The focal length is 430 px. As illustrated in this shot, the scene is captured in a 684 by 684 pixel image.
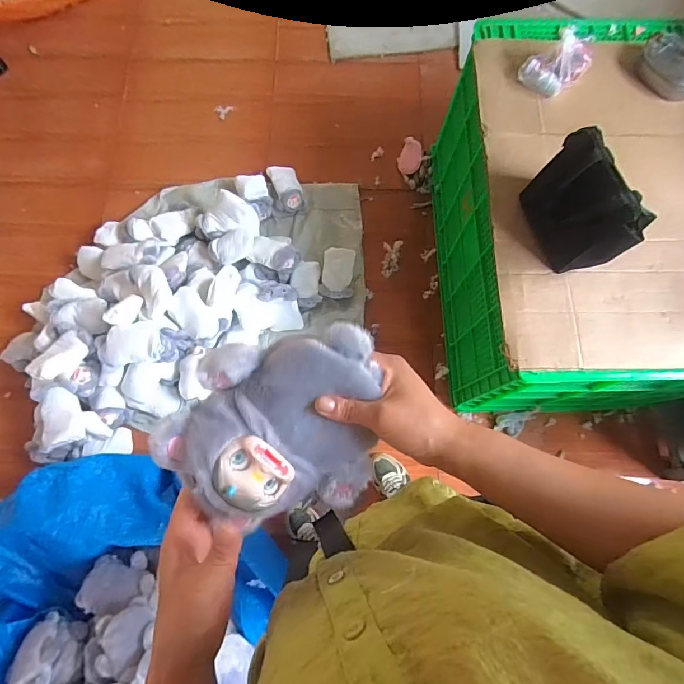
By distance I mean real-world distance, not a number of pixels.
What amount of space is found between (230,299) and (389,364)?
1077 millimetres

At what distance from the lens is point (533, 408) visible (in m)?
1.357

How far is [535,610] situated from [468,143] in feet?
4.088

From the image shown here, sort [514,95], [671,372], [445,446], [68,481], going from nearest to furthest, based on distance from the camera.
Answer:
[445,446] < [671,372] < [514,95] < [68,481]

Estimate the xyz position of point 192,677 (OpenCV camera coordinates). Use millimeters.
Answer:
(-108, 242, 309)

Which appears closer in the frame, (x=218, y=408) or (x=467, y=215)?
(x=218, y=408)

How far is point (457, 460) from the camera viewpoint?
0.336 m

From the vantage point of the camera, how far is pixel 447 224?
1.431 m

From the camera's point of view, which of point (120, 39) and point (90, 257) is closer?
point (90, 257)

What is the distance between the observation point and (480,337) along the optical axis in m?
1.179

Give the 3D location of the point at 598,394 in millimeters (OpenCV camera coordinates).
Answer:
(675, 139, 1124)

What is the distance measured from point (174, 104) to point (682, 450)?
2.162 m

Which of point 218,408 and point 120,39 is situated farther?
point 120,39

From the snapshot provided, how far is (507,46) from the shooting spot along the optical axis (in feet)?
3.601

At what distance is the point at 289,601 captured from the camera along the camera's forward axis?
32.8cm

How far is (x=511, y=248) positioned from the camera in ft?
3.091

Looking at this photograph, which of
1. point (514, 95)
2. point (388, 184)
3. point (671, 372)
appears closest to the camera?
point (671, 372)

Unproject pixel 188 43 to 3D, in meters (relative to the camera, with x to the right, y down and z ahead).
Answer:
(-0.621, -1.208, 1.729)

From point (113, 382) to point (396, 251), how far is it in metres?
1.047

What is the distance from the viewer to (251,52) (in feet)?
5.691

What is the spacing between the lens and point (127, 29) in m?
1.707

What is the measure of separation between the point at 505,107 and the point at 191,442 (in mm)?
1110

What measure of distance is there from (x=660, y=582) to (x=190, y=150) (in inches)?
71.55
